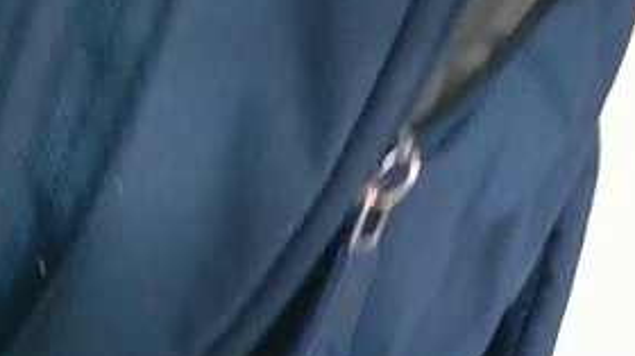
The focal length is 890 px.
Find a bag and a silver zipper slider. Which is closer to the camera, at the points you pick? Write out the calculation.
Bag: pixel (66, 32), depth: about 11.1 cm
Silver zipper slider: pixel (400, 168), depth: about 13.7 cm
Comparison: 11.1 < 13.7
Closer: bag
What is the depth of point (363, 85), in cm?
12.5
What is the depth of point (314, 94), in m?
0.126
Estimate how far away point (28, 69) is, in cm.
11.0
